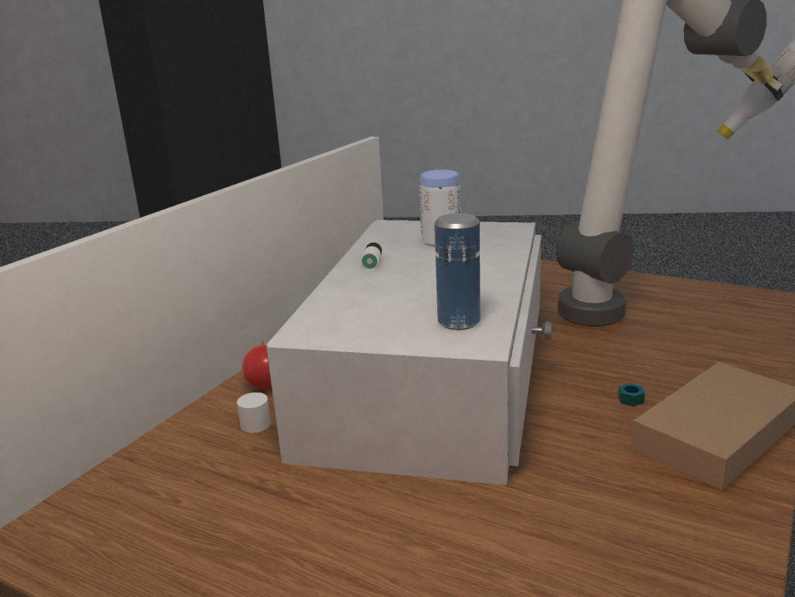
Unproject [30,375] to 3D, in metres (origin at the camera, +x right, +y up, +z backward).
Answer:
(-0.499, -0.104, -1.008)

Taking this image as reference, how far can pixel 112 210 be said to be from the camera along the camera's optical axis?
438.1 cm

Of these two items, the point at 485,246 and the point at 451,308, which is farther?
the point at 485,246

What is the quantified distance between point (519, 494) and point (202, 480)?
38.9cm

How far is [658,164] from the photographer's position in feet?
12.809

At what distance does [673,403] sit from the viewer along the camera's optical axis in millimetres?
949

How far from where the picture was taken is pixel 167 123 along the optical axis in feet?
6.408

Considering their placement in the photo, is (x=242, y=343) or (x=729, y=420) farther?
(x=242, y=343)

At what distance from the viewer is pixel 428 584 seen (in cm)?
74.0

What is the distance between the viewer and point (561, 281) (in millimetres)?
1473

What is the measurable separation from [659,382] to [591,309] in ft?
0.683

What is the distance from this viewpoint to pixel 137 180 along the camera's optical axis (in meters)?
2.071

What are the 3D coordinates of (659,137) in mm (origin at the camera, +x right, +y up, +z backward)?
(1361, 837, -3851)

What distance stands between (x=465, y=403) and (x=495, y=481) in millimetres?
110

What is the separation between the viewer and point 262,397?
102.5 centimetres

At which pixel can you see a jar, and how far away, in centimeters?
(437,200), 115.6 centimeters

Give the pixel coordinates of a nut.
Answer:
(631, 394)

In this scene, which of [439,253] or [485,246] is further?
[485,246]

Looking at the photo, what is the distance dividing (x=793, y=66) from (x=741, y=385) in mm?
759
